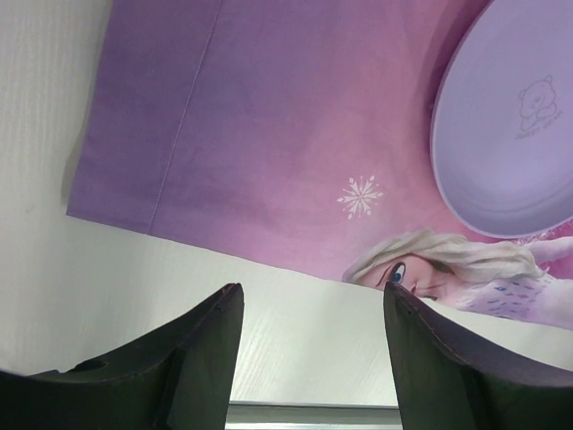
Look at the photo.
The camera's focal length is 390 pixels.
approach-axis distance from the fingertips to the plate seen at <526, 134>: 17.4cm
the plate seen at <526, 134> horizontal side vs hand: Right
